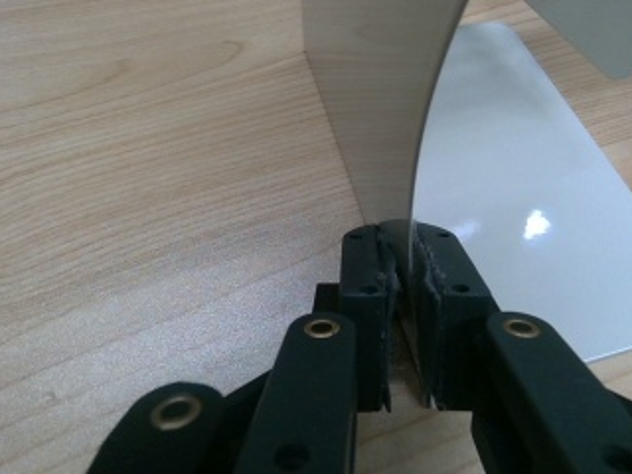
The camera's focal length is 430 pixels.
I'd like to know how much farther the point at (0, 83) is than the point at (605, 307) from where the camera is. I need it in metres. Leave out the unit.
0.050
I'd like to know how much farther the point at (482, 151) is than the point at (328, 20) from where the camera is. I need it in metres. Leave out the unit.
0.026
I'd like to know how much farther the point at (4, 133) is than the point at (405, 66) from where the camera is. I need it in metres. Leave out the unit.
0.074
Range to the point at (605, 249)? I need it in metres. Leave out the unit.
0.116
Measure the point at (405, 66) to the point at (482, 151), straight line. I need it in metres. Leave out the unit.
0.077
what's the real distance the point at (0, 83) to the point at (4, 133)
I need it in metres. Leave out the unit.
0.025
